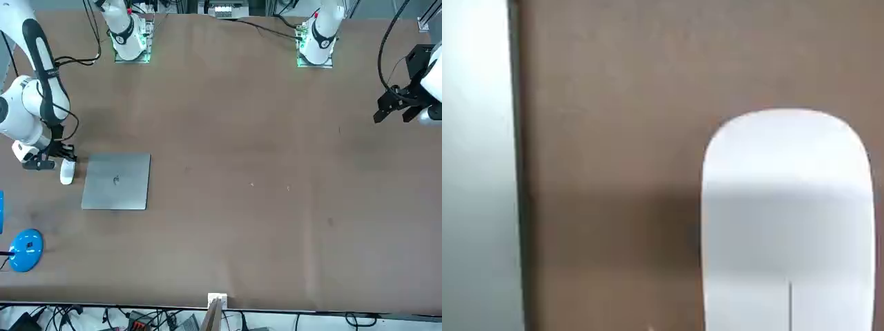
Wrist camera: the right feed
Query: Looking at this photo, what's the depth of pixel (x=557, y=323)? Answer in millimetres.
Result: 196 millimeters
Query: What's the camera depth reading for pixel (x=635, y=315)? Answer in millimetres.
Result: 193 millimeters
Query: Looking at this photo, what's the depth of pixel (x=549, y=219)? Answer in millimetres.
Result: 195 millimeters
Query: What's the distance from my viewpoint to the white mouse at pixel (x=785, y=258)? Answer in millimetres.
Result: 175 millimeters
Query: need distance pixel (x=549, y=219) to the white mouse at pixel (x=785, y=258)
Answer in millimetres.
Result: 86 millimeters
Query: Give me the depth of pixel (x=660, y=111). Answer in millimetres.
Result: 189 millimeters
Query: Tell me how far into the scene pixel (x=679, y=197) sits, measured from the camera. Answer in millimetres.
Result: 189 millimeters
